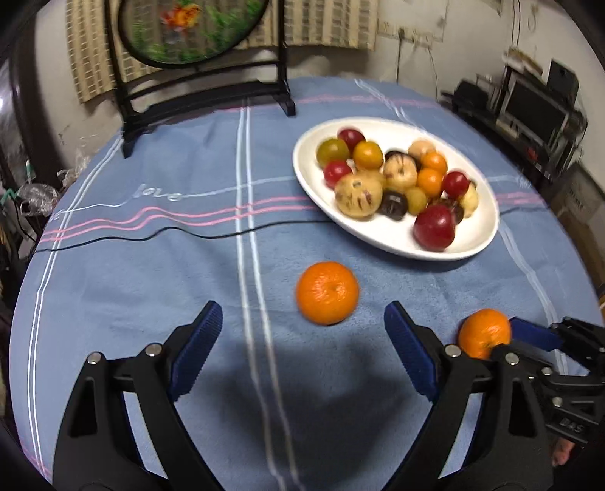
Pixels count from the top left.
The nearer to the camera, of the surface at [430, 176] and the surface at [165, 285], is the surface at [165, 285].
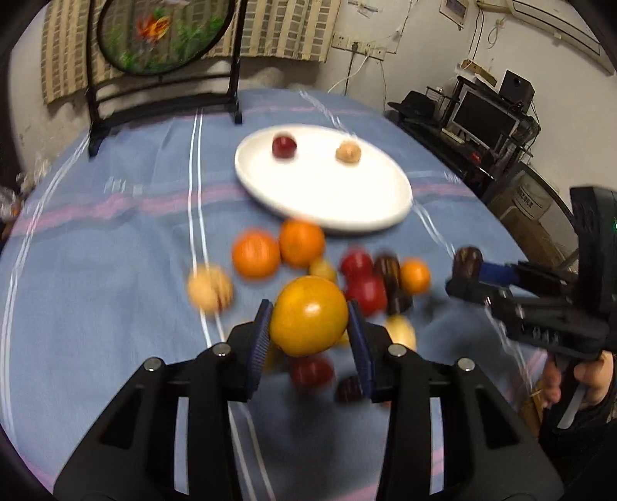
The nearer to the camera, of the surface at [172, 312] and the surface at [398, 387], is the surface at [398, 387].
